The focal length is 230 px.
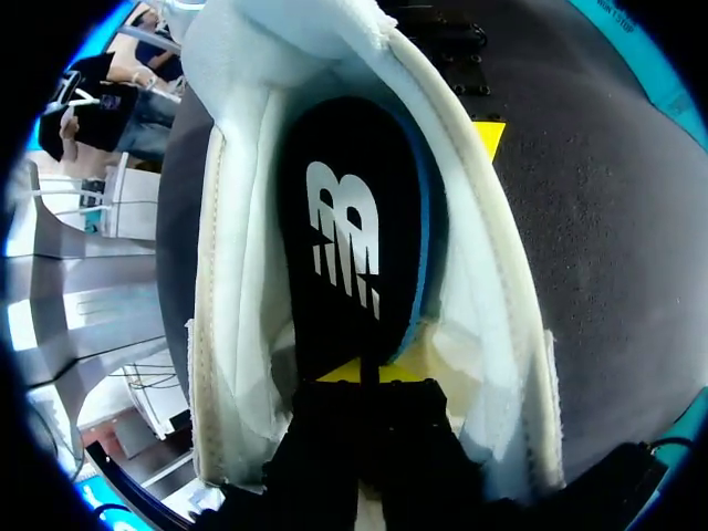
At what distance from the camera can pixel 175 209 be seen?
0.203 metres

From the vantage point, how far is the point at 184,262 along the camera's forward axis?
19.7 centimetres

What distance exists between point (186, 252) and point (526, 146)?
0.311 m

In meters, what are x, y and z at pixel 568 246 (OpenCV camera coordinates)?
(0.115, -0.015, 0.098)

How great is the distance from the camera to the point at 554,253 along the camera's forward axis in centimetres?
10.2

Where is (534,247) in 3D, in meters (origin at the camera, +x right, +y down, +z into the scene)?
(0.092, -0.014, 0.105)

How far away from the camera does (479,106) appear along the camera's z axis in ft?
0.230

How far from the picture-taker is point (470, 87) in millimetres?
69

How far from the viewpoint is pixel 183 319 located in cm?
20.6

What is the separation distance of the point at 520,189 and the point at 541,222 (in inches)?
0.88

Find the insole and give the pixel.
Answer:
[349, 243]

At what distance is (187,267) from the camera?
19.5cm

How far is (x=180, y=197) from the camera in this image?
0.650 ft
